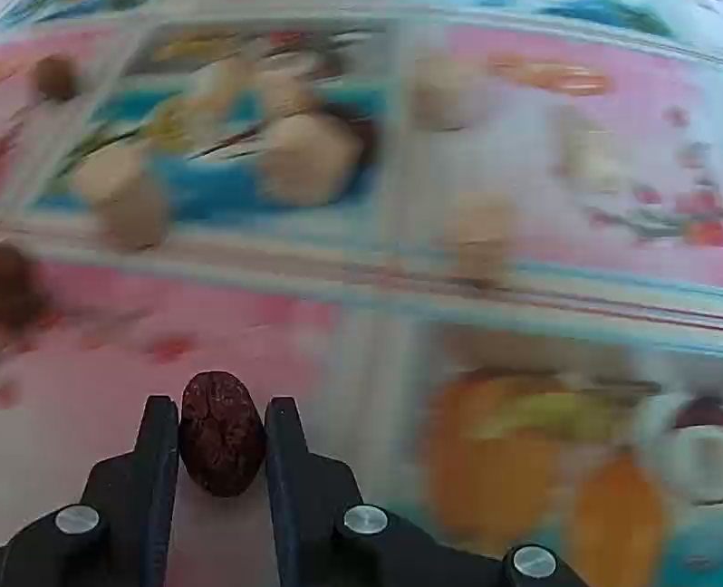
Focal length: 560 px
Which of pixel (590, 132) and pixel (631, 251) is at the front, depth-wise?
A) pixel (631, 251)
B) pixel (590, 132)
A)
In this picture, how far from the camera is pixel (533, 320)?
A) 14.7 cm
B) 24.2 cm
A)
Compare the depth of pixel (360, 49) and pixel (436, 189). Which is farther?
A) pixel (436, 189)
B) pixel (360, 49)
B)
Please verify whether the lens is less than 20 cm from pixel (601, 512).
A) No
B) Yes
B)
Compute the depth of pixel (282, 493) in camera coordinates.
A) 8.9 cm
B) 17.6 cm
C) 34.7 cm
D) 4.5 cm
A)
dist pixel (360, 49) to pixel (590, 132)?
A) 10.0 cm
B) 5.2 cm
A)
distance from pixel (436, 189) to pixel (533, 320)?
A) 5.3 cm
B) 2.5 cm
A)
